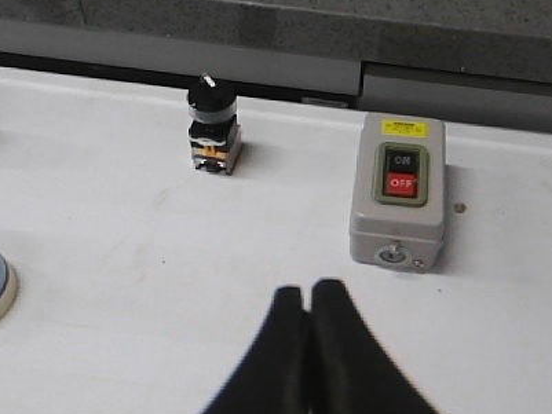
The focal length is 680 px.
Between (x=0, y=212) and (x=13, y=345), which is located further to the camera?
(x=0, y=212)

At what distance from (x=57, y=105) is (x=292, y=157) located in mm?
201

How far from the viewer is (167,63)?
0.57 m

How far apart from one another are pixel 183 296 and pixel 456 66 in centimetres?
25.7

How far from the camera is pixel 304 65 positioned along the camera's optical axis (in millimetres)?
542

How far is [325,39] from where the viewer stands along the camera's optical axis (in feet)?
1.64

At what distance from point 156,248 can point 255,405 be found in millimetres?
394

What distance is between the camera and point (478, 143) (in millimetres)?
528

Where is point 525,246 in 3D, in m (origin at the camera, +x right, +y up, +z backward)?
(0.170, -0.027, -0.461)

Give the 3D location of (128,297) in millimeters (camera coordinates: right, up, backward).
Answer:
(-93, -57, -440)

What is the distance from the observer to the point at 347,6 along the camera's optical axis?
1.601ft

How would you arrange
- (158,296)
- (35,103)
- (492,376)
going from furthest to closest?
(35,103) → (158,296) → (492,376)

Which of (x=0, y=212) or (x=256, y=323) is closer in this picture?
(x=256, y=323)

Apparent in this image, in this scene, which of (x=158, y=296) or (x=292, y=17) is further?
(x=292, y=17)

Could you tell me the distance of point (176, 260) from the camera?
458mm

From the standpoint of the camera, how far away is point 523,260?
45.4 centimetres

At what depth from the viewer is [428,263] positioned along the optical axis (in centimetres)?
43.9

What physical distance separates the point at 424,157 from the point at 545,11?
0.505 feet

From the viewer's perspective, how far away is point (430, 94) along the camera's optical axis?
53.7cm

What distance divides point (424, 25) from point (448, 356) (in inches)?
8.97

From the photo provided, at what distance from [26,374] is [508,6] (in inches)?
16.00

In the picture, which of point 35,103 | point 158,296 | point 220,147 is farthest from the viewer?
point 35,103

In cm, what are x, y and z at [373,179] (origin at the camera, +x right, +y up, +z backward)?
(6.3, 1.8, -43.5)
